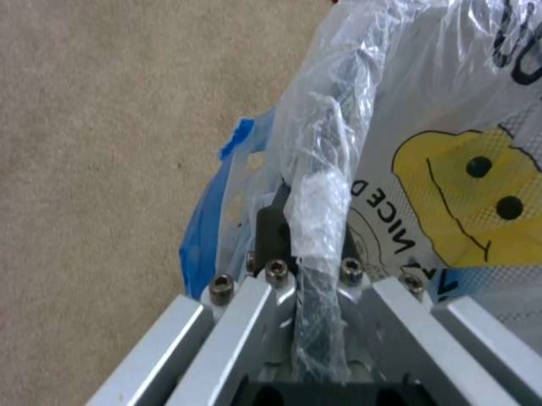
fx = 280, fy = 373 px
- Farther one, the spot at (150, 260) or the spot at (441, 65)? Tell me briefly.
- I think the spot at (150, 260).
- What depth does the camera see the spot at (400, 256) at? Tell me briefly.
- Around 250mm.
- I want the one farther from the camera, the spot at (506, 177) or the spot at (510, 70). Tell me briefly.
- I think the spot at (506, 177).
- Give the depth of the spot at (152, 356) relative to the camera. Tell me briefly.
- Estimated at 71mm.
